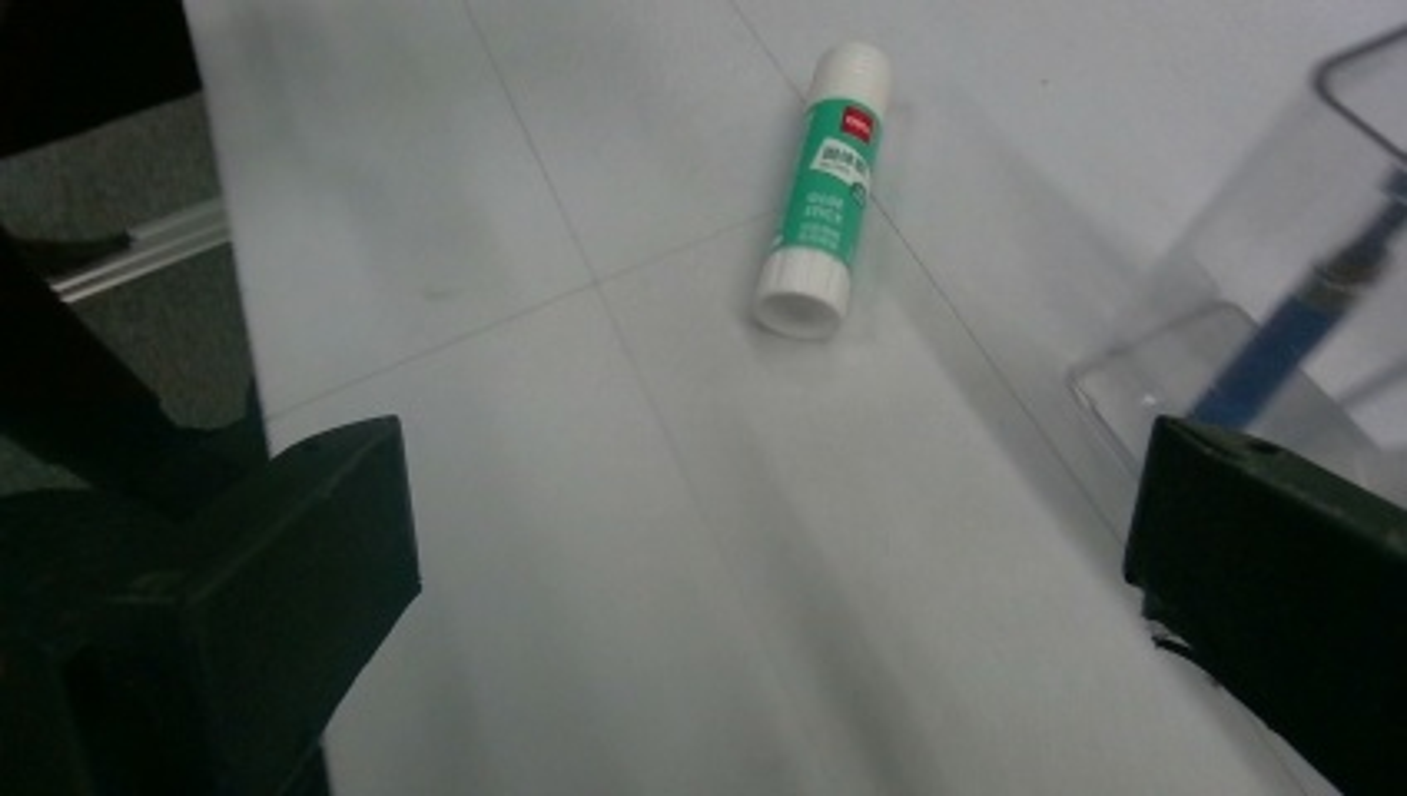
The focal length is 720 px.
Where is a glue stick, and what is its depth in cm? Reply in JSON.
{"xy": [827, 187], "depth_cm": 20.3}
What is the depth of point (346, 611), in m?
0.073
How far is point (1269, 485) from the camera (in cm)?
7.2
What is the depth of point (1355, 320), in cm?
11.8
